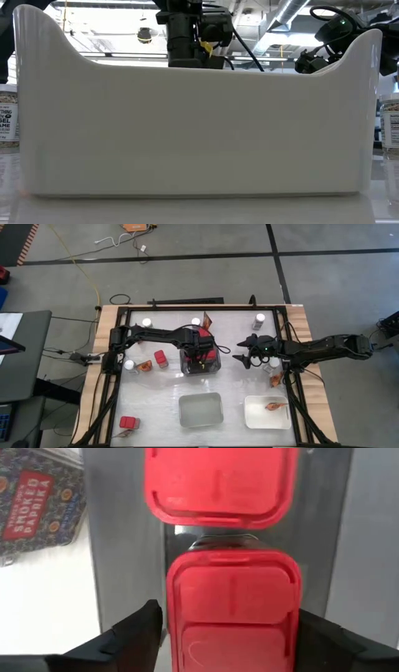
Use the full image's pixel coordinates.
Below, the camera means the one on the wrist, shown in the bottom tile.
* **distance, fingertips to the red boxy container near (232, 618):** 3 cm.
